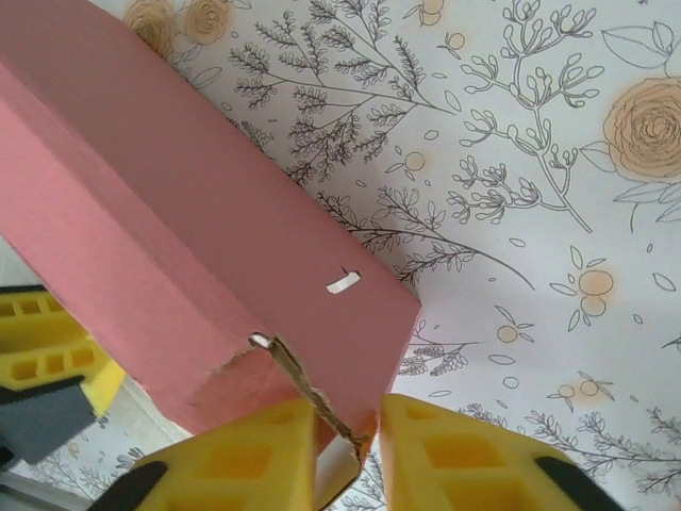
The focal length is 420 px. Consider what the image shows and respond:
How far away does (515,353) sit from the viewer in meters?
0.19

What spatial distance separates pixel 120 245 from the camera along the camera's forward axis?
0.09m

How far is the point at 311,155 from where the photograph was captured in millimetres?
211

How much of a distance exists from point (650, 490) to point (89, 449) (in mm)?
328

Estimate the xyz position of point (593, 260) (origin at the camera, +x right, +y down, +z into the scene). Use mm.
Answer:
(105, 2, 174)

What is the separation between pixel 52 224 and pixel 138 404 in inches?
8.11

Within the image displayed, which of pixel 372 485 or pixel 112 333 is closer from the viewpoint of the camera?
pixel 112 333

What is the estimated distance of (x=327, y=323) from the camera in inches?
4.41

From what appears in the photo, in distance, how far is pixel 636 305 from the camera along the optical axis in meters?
0.17

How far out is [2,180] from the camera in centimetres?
10.1

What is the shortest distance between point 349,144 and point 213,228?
0.369ft

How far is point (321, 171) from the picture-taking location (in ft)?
0.69

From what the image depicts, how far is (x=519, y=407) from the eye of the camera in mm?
189

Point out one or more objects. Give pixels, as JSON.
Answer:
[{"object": "pink wall", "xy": [160, 213]}]

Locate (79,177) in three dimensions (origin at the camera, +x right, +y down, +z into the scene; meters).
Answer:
(-0.059, -0.017, 0.092)

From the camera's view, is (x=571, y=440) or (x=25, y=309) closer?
(x=571, y=440)

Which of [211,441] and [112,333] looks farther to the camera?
[112,333]

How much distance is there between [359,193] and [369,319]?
8.5 cm
